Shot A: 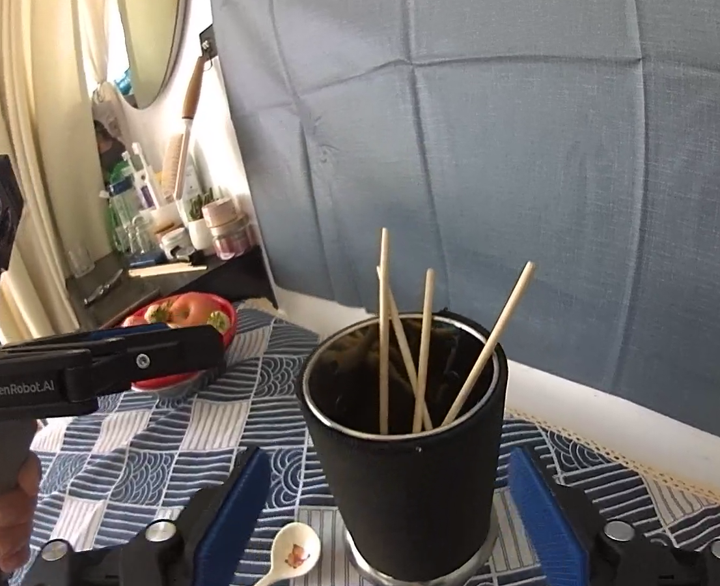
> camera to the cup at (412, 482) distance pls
16 centimeters
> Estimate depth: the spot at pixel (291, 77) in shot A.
46 centimeters
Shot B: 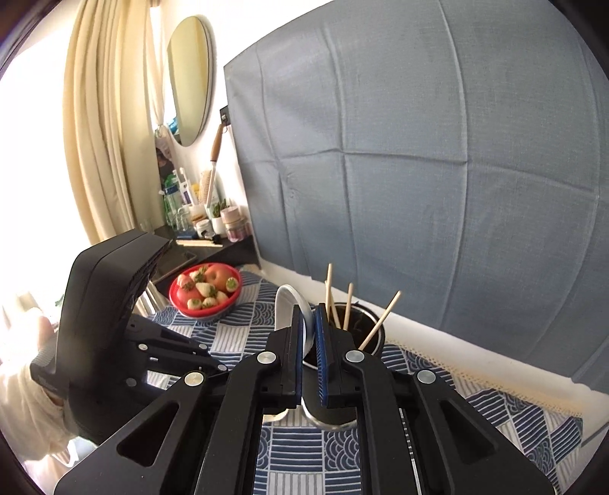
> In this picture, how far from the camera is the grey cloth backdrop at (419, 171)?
29 centimeters
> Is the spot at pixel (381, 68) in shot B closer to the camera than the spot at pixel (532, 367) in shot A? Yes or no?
yes
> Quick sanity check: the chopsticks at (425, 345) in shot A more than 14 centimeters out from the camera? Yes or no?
yes
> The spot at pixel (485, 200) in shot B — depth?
24 centimeters
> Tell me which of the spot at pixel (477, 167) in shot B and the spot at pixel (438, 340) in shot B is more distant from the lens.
the spot at pixel (438, 340) in shot B
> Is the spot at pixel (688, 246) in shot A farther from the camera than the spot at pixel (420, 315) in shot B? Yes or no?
no
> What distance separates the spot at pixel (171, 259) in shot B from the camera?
69 centimeters
